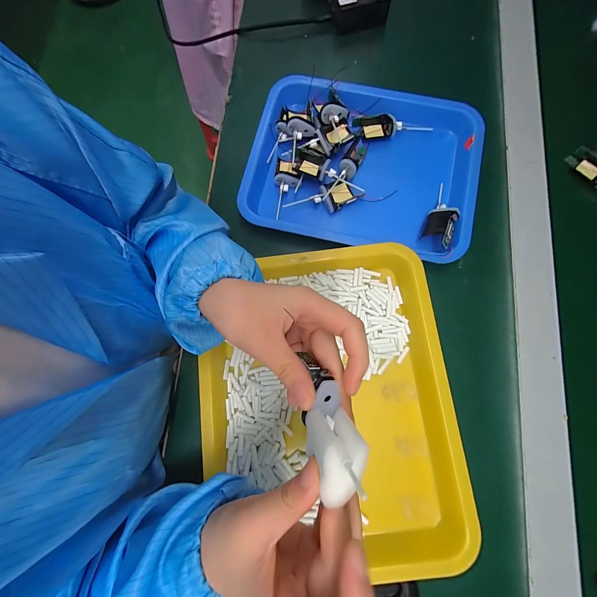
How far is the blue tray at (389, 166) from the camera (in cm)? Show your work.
Edges: (253, 142), (478, 186)
Physical span ≈ 29.3 cm
Span in pixels = √((478 − 253)² + (186 − 142)²) = 229 px
Focal length ≈ 260 px
Depth = focal length × physical span / span in pixels = 260 × 29.3 / 229 = 33.3 cm
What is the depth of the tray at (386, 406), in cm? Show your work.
Edges: (373, 243), (373, 584)
Physical span ≈ 37.0 cm
Span in pixels = 584 − 243 = 341 px
Depth = focal length × physical span / span in pixels = 260 × 37.0 / 341 = 28.2 cm
